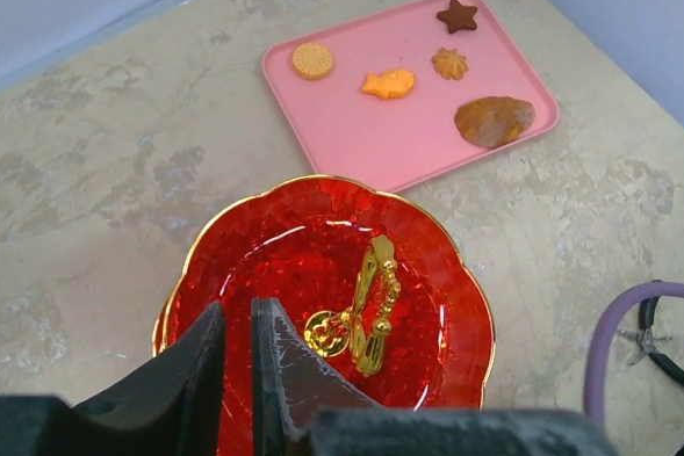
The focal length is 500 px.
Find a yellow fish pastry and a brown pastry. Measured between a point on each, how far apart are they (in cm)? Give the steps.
Yellow fish pastry: at (389, 85), depth ≈ 57.4 cm
Brown pastry: at (491, 120), depth ≈ 55.6 cm
Difference across the image ≈ 11.9 cm
Depth difference = 57.4 - 55.6 = 1.8 cm
Total distance = √(difference across the image² + depth difference²) = √(11.9² + 1.8²) = 12.0 cm
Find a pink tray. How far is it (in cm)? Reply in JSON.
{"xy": [386, 143], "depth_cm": 55.6}
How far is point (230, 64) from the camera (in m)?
0.580
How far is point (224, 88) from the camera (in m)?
0.569
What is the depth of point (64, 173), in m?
0.519
